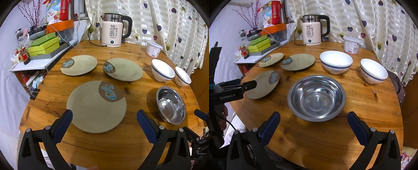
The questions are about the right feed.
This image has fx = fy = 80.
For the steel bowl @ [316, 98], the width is 128 mm.
